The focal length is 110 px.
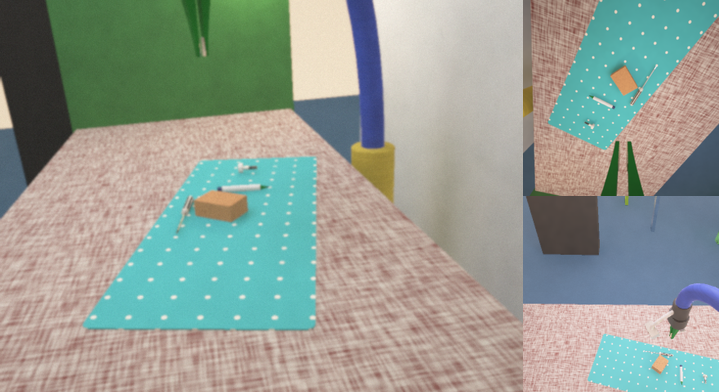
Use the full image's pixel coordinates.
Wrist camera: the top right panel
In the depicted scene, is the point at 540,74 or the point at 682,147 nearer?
the point at 540,74

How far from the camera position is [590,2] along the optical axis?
27.3cm

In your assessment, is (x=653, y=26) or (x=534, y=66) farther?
(x=534, y=66)

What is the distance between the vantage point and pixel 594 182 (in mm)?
576

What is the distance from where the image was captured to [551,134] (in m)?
0.45

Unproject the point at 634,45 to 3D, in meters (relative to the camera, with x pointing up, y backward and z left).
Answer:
(0.141, -0.303, -0.036)

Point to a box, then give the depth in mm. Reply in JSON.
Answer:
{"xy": [624, 80], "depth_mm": 314}

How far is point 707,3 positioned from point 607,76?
0.970 feet

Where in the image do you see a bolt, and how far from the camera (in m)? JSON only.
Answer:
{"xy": [590, 125], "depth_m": 0.403}

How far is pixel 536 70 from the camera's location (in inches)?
13.56

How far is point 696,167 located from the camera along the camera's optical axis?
147.6 centimetres

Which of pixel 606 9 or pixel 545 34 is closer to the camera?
pixel 606 9

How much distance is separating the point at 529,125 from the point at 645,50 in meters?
0.93

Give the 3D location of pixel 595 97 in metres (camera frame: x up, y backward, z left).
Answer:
(0.000, -0.361, 0.084)

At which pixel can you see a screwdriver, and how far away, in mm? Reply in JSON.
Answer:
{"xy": [639, 91], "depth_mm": 342}

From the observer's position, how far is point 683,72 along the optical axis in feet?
1.07

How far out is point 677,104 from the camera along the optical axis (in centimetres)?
36.9

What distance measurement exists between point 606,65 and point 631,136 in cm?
28.7

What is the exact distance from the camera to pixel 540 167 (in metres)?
0.54

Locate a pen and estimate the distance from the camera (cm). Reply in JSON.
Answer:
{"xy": [603, 102], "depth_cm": 36.5}

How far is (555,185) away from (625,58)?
76.0cm
